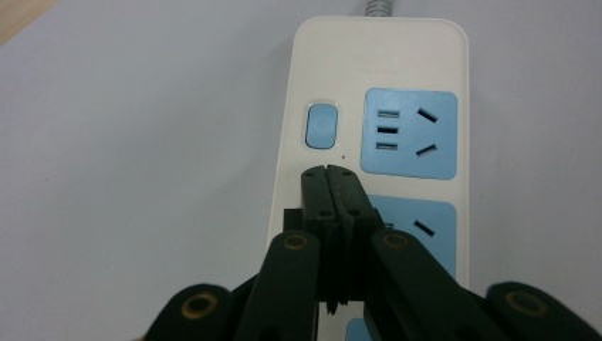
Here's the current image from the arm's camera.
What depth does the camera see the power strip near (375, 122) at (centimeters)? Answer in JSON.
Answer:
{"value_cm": 12}
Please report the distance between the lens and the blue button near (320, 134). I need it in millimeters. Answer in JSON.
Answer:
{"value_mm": 121}
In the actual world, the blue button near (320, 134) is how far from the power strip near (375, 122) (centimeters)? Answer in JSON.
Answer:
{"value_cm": 2}
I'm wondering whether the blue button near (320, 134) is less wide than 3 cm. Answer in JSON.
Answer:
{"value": true}
